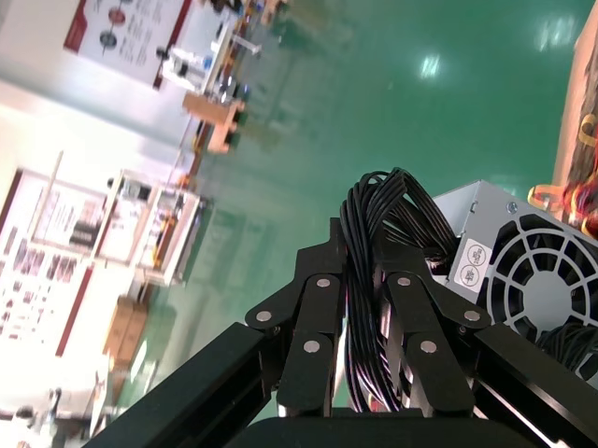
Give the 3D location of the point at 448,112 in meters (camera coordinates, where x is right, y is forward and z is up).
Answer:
(0.782, 2.061, 0.582)

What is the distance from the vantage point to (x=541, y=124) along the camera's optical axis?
1604 mm

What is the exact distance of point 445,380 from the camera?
0.082 meters

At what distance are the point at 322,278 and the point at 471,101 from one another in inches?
82.63

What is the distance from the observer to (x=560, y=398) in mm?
78

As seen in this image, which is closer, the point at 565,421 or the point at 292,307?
the point at 565,421

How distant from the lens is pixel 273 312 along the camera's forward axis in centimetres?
11.3

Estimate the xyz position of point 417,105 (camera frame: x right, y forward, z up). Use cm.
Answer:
(68.3, 229.7, 68.7)

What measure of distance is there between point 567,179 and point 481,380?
0.405m

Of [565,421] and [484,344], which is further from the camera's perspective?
[484,344]

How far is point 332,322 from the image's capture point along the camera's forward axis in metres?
0.104

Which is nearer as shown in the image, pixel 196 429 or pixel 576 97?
pixel 196 429

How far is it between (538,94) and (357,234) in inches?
74.03

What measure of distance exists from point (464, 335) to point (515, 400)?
0.019 meters

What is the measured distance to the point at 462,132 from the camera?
6.385ft

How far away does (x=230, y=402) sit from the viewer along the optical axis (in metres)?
0.094

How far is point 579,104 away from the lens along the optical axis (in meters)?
0.437

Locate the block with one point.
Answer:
(572, 289)
